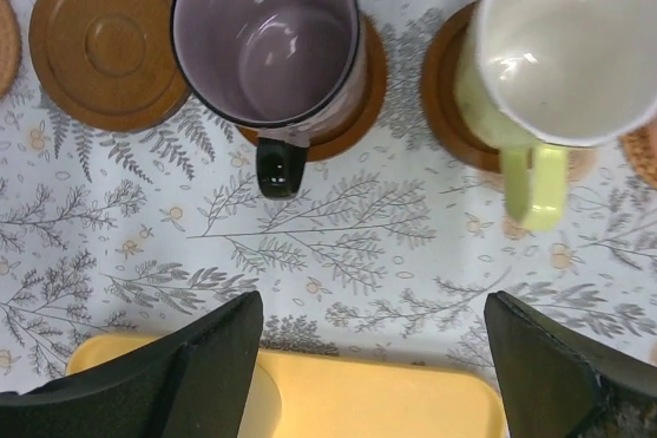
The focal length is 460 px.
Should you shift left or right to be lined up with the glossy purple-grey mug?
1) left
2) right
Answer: 1
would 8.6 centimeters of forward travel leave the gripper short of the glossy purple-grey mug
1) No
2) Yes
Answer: 2
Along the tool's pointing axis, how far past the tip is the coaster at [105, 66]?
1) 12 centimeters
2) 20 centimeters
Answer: 2
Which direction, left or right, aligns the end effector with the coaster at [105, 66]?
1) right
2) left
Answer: 2
